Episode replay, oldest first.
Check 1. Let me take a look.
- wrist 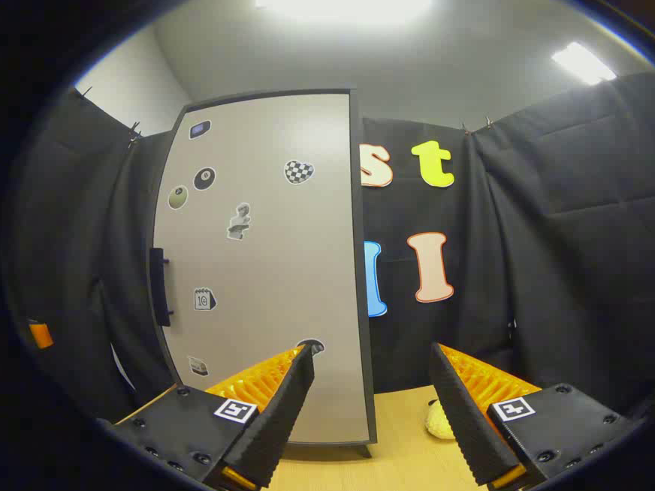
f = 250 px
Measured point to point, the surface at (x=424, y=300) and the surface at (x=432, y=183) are 59.6 cm apart.
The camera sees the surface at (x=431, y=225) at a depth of 98.0 cm.
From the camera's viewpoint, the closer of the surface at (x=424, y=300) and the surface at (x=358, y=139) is the surface at (x=358, y=139).
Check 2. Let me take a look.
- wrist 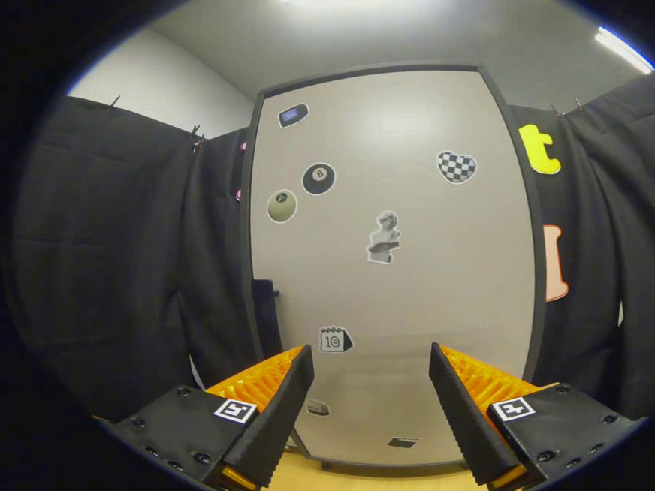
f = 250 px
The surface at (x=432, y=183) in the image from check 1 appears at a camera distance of 97.5 cm.
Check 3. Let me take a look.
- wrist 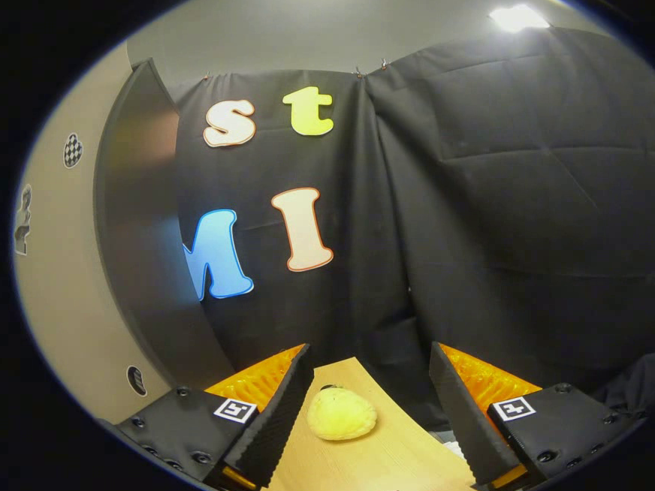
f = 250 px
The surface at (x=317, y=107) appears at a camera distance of 81.6 cm.
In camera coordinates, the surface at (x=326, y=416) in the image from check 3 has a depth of 39.8 cm.
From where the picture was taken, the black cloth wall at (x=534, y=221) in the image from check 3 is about 41.4 cm away.
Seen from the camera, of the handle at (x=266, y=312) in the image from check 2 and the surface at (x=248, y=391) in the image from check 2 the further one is the handle at (x=266, y=312) in the image from check 2.
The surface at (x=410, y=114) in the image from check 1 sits 107.9 cm from the camera.
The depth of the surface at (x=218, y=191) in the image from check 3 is 69.3 cm.
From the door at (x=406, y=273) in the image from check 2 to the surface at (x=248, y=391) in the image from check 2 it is 21.0 cm.
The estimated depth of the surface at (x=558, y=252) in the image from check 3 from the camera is 36.7 cm.
